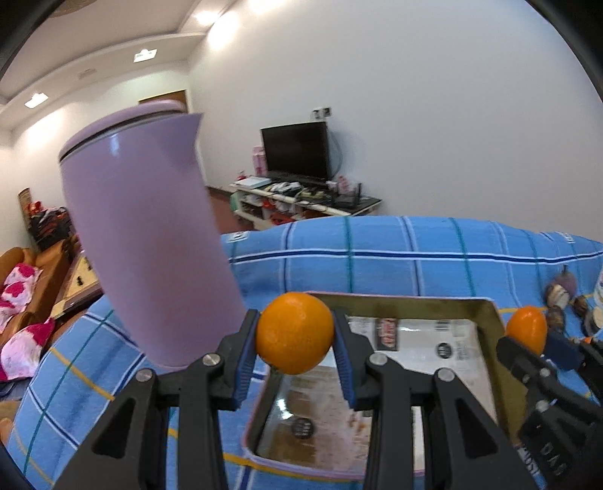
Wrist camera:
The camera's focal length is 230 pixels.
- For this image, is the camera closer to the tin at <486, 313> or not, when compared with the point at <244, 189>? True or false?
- true
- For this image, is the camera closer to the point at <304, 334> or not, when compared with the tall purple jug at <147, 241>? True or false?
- true
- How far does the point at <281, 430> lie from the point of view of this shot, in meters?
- roughly 0.139 meters
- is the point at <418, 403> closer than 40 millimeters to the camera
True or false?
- false
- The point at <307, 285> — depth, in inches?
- roughly 10.3 inches
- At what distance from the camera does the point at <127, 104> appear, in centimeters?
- roughly 243.5 centimeters
